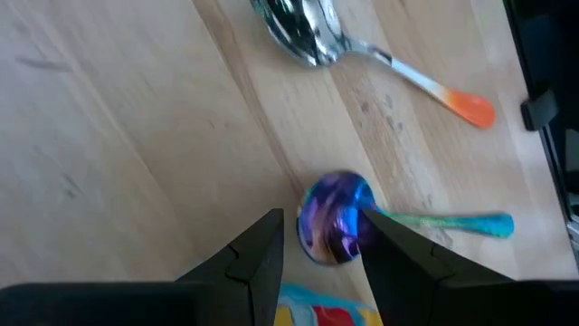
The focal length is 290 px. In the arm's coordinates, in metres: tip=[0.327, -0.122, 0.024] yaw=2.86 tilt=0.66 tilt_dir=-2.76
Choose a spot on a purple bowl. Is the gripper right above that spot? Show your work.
Purple bowl: at (334, 215)
Where the gripper would land: (307, 214)
Gap right in the image ≈ 0.011 m
Gap up in the image ≈ -0.001 m
Image right, in the arm's axes = (cos(yaw), sin(yaw)) = (cos(2.86), sin(2.86)) = (-0.961, 0.278)
Image up, in the arm's axes = (-sin(yaw), cos(yaw)) = (-0.278, -0.961)
Move = gap right * image right + gap up * image up = 0.011 * (-0.961, 0.278) + (-0.001) * (-0.278, -0.961) = (-0.010, 0.004) m
Goal = tip + move = (0.327, -0.122) + (-0.010, 0.004) = (0.317, -0.118) m
Length of the move = sqrt((-0.010)^2 + 0.004^2) = 0.011 m
Lined up (within 0.02 m)? 0.011 < 0.02, so yes
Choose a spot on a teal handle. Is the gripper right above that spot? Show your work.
Teal handle: at (452, 225)
Where the gripper would land: (307, 214)
Gap right in the image ≈ 0.137 m
Gap up in the image ≈ -0.019 m
Image right, in the arm's axes = (cos(yaw), sin(yaw)) = (cos(2.86), sin(2.86)) = (-0.961, 0.278)
Image up, in the arm's axes = (-sin(yaw), cos(yaw)) = (-0.278, -0.961)
Move = gap right * image right + gap up * image up = 0.137 * (-0.961, 0.278) + (-0.019) * (-0.278, -0.961) = (-0.126, 0.056) m
Goal = tip + move = (0.327, -0.122) + (-0.126, 0.056) = (0.201, -0.066) m
Length of the move = sqrt((-0.126)^2 + 0.056^2) = 0.138 m
Lined up (within 0.02 m)? 0.138 >= 0.02, so no
